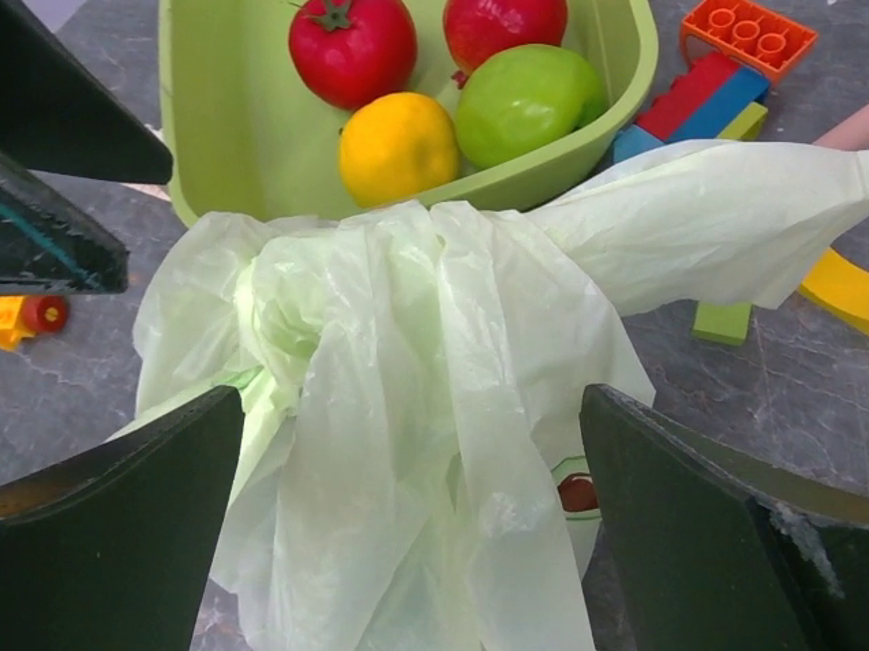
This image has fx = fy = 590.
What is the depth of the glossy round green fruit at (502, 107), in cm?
30.3
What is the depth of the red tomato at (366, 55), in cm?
37.8
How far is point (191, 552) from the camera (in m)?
0.12
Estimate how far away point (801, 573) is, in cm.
6.4
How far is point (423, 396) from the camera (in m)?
0.15
